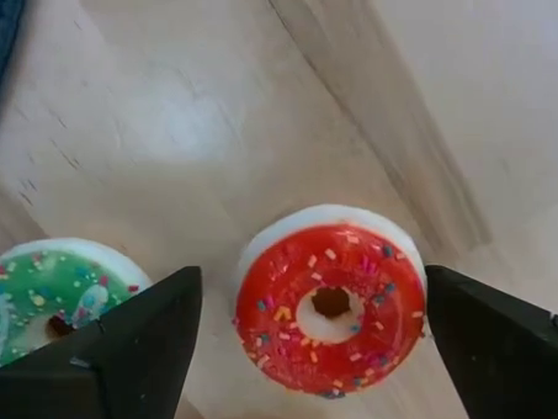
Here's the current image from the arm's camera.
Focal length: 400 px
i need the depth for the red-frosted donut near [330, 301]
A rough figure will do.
The camera is 4 in from the red-frosted donut near [330, 301].
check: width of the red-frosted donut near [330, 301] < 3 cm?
no
